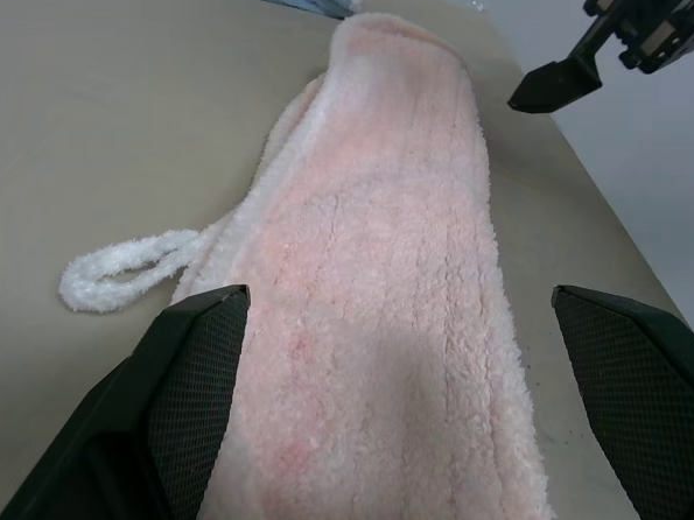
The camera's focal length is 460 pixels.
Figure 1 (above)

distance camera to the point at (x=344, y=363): 13.3 cm
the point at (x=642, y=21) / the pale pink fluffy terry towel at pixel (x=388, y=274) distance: 21.2 cm
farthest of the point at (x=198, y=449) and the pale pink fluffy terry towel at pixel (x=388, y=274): the pale pink fluffy terry towel at pixel (x=388, y=274)
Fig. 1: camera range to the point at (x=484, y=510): 11.2 cm
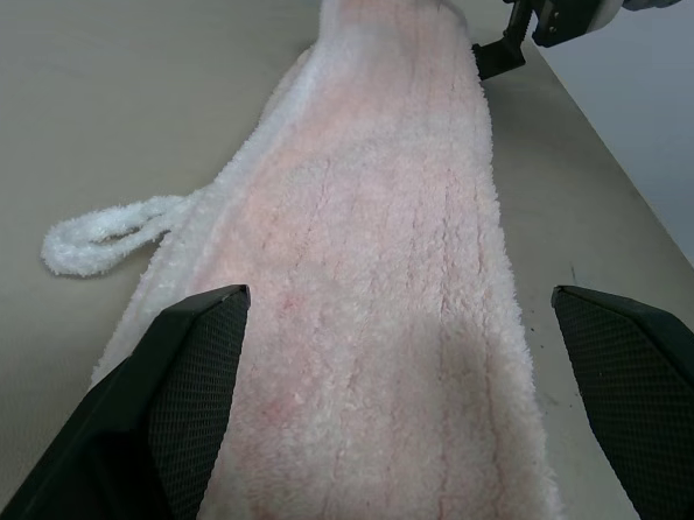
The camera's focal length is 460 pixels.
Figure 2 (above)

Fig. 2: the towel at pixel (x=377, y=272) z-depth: 14.4 cm
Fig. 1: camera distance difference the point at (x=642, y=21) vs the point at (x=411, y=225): 6.4 cm
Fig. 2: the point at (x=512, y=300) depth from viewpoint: 14.5 cm
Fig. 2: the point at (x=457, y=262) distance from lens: 15.3 cm
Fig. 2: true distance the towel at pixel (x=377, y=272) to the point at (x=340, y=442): 5.5 cm
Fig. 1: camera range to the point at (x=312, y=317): 13.6 cm
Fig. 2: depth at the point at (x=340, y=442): 10.7 cm
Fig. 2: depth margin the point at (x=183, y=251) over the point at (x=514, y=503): 2.8 cm
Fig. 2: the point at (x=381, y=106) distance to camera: 20.9 cm
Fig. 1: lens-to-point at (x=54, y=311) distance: 13.1 cm
